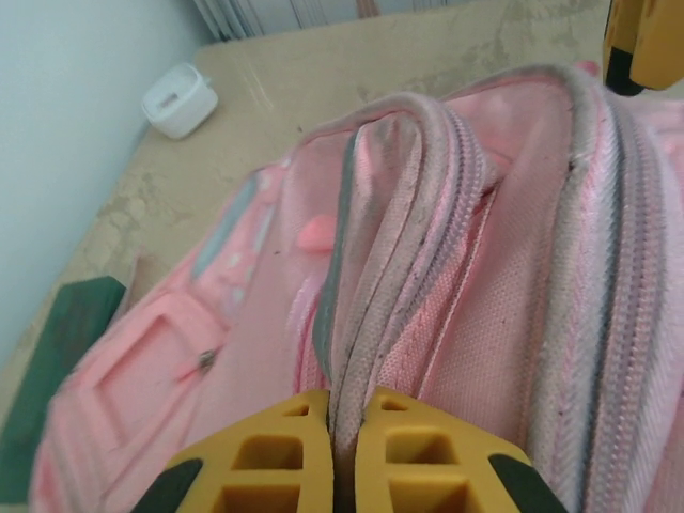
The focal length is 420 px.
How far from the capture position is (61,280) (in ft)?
1.56

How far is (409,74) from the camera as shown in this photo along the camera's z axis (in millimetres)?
486

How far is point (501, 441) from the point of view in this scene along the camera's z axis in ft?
0.22

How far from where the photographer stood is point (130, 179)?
1.775ft

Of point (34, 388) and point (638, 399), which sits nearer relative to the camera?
point (638, 399)

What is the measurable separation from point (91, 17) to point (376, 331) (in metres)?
0.67

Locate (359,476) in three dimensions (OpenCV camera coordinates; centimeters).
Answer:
(0.3, 3.1, 5.8)

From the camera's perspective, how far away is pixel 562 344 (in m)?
0.09

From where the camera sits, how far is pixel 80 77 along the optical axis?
548 millimetres

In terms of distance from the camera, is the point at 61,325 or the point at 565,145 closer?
the point at 565,145

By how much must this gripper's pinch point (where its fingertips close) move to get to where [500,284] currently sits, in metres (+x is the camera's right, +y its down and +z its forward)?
(0.039, -0.027, 0.009)

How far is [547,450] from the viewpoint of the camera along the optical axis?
0.08m

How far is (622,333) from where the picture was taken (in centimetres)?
8.7

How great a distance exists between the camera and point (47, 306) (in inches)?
18.03

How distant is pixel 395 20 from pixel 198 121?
295 millimetres

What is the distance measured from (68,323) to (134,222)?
14.0 centimetres

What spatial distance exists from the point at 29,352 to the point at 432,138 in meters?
0.49

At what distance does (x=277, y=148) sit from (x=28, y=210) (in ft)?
1.02

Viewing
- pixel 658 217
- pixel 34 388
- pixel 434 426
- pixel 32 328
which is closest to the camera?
pixel 434 426

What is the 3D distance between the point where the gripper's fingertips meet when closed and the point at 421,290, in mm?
32

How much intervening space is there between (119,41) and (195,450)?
0.70 meters

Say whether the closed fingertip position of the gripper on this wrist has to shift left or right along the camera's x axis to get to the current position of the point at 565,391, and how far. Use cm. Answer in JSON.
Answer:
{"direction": "right", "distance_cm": 4.6}

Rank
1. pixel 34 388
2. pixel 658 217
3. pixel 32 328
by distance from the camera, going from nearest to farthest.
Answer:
1. pixel 658 217
2. pixel 34 388
3. pixel 32 328

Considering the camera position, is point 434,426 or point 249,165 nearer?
point 434,426

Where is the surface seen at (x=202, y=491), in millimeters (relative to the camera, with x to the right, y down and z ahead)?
(-18, 32, 56)

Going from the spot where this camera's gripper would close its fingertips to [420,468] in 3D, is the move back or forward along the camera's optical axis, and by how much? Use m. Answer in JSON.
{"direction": "back", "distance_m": 0.034}

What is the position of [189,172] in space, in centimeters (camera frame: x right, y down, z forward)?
(-18.2, -10.0, 51.0)
